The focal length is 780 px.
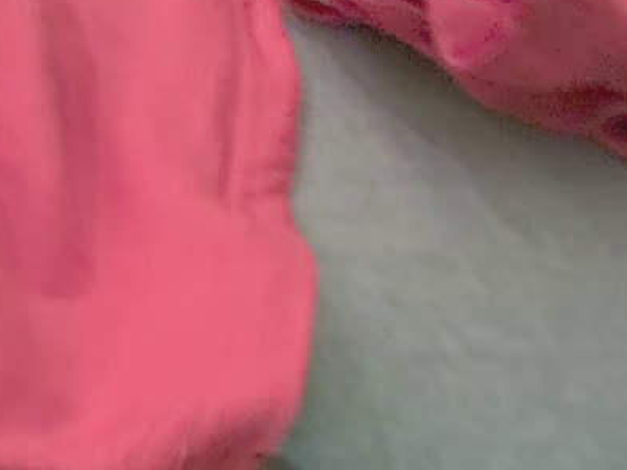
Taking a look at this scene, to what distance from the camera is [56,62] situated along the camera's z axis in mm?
180

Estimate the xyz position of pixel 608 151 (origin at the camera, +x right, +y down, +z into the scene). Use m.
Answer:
(0.078, -0.020, 0.236)

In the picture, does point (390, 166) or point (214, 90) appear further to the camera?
point (390, 166)

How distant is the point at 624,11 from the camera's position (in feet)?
0.638

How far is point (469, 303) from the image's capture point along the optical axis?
182mm

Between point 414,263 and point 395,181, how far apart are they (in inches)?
1.26

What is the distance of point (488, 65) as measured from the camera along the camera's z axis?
0.191 m

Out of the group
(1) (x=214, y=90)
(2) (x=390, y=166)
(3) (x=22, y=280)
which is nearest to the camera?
(3) (x=22, y=280)

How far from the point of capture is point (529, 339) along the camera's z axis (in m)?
0.176

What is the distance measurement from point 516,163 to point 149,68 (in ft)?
0.330

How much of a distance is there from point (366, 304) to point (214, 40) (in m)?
0.076

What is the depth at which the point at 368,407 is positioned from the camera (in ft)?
0.512

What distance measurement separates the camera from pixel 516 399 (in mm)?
162

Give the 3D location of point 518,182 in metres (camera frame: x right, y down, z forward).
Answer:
(0.051, -0.012, 0.221)

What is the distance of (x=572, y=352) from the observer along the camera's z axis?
0.174 m

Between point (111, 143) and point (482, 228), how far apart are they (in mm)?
91

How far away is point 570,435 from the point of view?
0.513ft

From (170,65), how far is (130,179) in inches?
1.59

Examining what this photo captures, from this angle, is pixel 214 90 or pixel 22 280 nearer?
pixel 22 280

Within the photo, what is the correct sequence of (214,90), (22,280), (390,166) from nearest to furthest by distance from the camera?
(22,280)
(214,90)
(390,166)

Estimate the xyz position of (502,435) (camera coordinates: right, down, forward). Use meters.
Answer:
(0.037, 0.039, 0.154)

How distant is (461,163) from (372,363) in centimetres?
7.9
